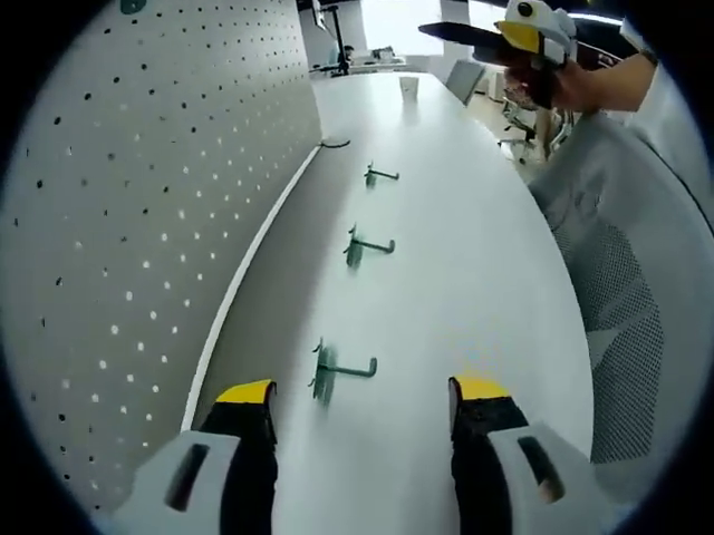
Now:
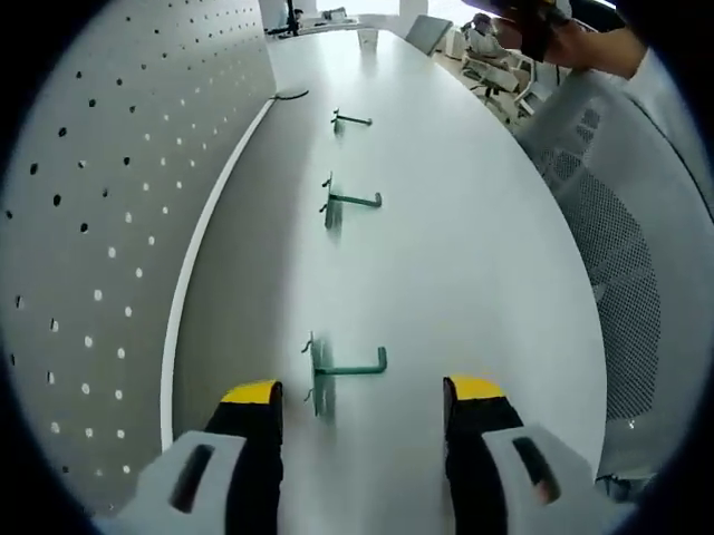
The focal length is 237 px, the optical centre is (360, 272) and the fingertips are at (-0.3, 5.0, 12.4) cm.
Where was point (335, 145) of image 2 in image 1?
[365, 197]
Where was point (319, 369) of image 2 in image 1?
[323, 365]
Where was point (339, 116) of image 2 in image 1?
[371, 170]
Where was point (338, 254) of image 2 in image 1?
[354, 286]
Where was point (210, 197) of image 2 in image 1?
[253, 241]
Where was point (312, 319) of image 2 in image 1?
[326, 330]
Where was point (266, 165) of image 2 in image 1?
[306, 212]
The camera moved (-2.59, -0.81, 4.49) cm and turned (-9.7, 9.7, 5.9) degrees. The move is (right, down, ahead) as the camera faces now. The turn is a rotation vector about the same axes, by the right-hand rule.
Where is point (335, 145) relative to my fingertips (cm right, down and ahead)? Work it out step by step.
Same point in image 1: (365, 197)
Lens distortion: too large to triangulate
Depth by eye ≈ 21.6 cm
Right of the camera ≈ -2.6 cm
Down from the camera ≈ -13.0 cm
From the fingertips = (right, down, depth) - fingertips = (-2.6, -13.0, 21.6) - (-0.3, 5.0, 12.4) = (-2.3, -18.0, 9.2) cm
Would the fingertips close on that exact spot? no
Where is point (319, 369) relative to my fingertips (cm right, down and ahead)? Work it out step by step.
Same point in image 1: (323, 365)
Lens distortion: small
Without the rotation = (323, 365) rotated by (9.7, -9.7, -5.9) degrees = (291, 329)
Disparity in y = 329 - 369 = -40 px
Pixels from centre = 329 - 272 = 57 px
Depth = (focal length * move down - pixels from centre * move ahead) / disparity = (237 * (-0.81) - 57 * 4.49) / (-40) = (-191.97 - 255.93) / (-40) = -447.9 / (-40) = 11.2 cm
Right of the camera ≈ -2.1 cm
Down from the camera ≈ 4.9 cm
From the fingertips = (right, down, depth) - fingertips = (-2.1, 4.9, 11.2) - (-0.3, 5.0, 12.4) = (-1.8, -0.1, -1.2) cm
Would the fingertips close on that exact spot? yes
